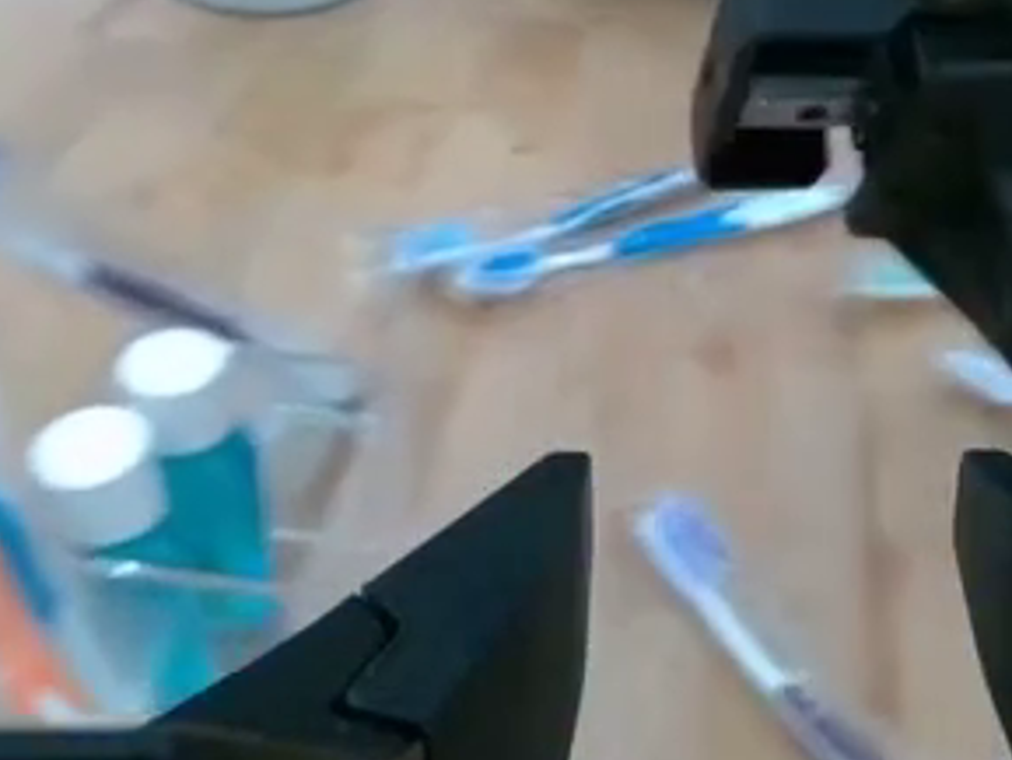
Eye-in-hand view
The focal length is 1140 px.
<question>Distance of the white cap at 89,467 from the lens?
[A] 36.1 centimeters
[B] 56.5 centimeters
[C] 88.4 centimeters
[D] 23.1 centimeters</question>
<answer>D</answer>
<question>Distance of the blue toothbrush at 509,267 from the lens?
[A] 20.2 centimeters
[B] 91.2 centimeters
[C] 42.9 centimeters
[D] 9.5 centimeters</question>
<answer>C</answer>
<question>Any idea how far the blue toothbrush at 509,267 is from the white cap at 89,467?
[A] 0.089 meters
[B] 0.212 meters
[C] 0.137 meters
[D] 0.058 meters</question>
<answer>B</answer>
